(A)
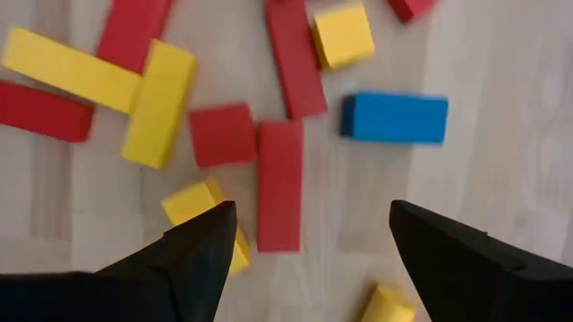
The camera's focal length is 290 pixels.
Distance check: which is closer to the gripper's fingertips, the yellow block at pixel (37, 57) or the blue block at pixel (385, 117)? the blue block
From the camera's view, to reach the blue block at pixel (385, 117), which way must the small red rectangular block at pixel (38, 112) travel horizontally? right
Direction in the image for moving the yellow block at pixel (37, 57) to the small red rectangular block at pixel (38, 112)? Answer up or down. down
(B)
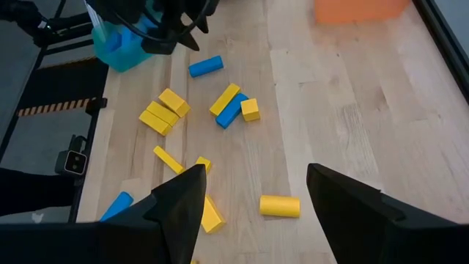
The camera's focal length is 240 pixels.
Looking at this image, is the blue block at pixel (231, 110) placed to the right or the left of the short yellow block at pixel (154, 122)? right
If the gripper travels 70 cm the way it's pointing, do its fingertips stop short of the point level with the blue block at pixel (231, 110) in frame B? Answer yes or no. no
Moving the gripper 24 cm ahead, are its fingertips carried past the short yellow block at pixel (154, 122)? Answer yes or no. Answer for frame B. no
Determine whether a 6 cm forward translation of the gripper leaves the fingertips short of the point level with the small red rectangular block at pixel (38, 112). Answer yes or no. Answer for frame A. yes
